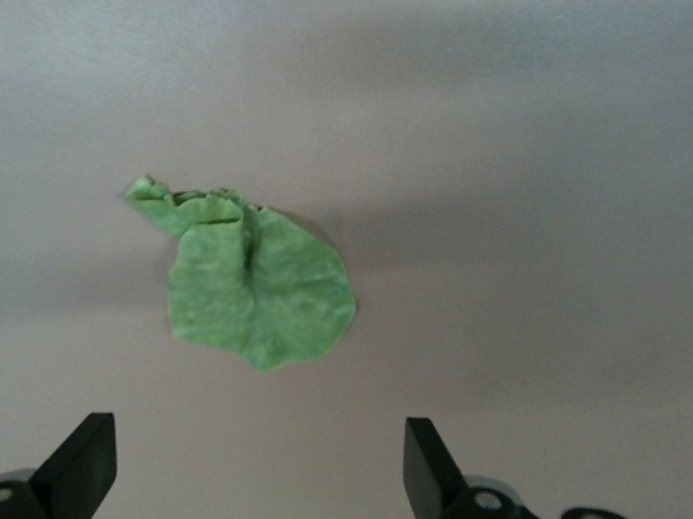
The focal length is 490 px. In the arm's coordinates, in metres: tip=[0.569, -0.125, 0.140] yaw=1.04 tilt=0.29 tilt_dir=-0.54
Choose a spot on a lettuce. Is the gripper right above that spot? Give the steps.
Lettuce: pixel (256, 282)
Where the gripper would land: (273, 278)
Offset right in the picture ≈ -0.010 m
Offset up in the picture ≈ -0.004 m
Picture right, in the arm's axes = (cos(yaw), sin(yaw)) = (cos(1.04), sin(1.04)) = (0.506, 0.862)
Picture up, in the arm's axes = (-sin(yaw), cos(yaw)) = (-0.862, 0.506)
Move = offset right × picture right + offset up × picture up = -0.010 × (0.506, 0.862) + (-0.004) × (-0.862, 0.506) = (-0.002, -0.011) m
New position = tip + move = (0.569, -0.125) + (-0.002, -0.011) = (0.567, -0.136) m
Length of the move = √((-0.002)² + (-0.011)²) = 0.011 m
Lined up (within 0.02 m)? 0.011 < 0.02, so yes
